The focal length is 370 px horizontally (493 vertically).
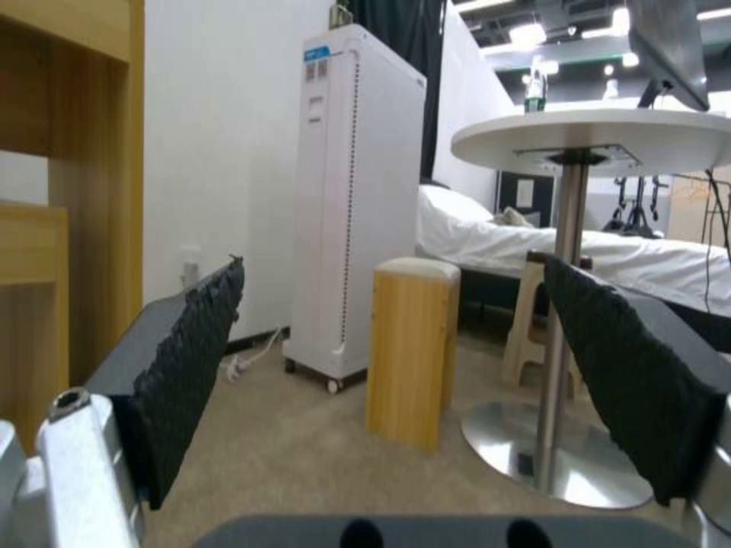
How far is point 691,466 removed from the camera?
77 mm

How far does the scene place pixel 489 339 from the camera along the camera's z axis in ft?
7.678

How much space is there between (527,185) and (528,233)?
3106 millimetres

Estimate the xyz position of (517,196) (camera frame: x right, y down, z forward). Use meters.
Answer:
(2.020, -0.773, 4.976)

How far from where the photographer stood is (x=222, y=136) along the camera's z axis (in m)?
1.583

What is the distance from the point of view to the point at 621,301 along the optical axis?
9.6 centimetres

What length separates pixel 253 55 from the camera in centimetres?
167.3

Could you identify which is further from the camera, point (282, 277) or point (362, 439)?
point (282, 277)

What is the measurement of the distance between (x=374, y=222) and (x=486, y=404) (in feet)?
2.284

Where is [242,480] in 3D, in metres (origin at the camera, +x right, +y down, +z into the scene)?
(-0.319, 0.397, 0.935)

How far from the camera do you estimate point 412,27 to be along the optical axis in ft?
9.090

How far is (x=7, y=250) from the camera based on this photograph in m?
0.563

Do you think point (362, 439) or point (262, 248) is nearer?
point (362, 439)

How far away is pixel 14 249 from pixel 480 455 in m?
1.129

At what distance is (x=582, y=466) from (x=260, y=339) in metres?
1.408

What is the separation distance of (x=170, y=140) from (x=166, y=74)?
0.593 ft

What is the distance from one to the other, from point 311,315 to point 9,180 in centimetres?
97.4

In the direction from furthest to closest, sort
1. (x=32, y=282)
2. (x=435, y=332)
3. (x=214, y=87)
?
(x=214, y=87) > (x=435, y=332) > (x=32, y=282)

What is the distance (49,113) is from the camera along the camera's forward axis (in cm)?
80.2

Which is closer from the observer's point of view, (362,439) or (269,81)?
(362,439)

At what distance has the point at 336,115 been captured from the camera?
137.3 cm

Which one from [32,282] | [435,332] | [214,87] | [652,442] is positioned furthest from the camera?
[214,87]

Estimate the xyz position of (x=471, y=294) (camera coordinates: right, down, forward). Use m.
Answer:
(0.672, 0.106, 2.388)
